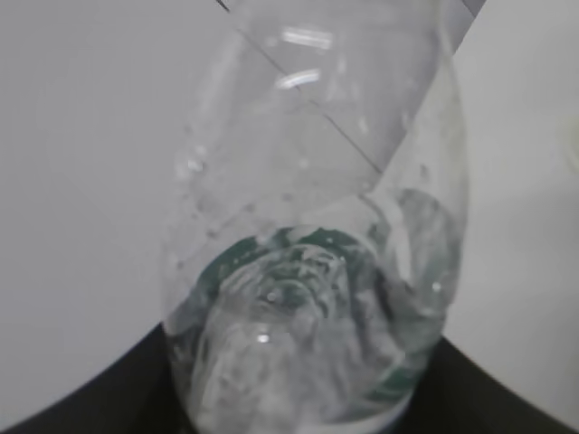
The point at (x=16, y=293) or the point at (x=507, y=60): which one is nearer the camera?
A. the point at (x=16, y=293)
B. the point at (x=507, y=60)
A.
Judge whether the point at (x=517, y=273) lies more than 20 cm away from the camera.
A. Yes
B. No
A.
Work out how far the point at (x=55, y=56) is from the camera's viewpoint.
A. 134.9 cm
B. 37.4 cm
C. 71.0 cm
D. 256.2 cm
B.
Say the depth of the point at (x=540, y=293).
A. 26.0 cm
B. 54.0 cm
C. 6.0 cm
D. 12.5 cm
A.
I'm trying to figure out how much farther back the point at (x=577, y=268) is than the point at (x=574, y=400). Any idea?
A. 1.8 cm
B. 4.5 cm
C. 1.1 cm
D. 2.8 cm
B.
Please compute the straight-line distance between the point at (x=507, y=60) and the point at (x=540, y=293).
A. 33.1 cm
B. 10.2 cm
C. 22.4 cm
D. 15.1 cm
A.
